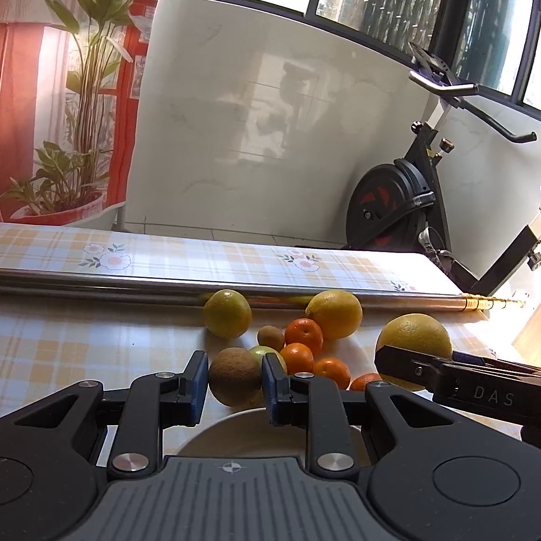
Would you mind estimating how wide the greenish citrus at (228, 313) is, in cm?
Maybe 4.7 cm.
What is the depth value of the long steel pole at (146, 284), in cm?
It's about 34.8 cm away.
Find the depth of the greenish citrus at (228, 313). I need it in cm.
Close to 32.4 cm.
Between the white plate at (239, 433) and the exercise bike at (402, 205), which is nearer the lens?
That's the white plate.
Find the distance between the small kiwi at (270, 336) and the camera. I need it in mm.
Depth: 334 mm.
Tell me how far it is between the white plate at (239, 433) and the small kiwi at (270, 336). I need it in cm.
That's roughly 11.6 cm.
